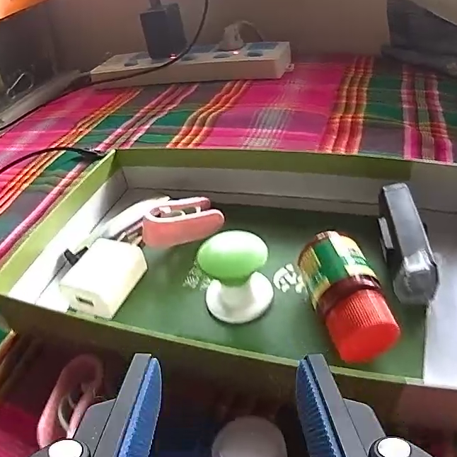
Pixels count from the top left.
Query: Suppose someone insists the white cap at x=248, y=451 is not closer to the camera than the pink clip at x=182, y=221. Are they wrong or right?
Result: Wrong
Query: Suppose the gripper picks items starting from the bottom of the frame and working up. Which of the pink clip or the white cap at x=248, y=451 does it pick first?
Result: The white cap
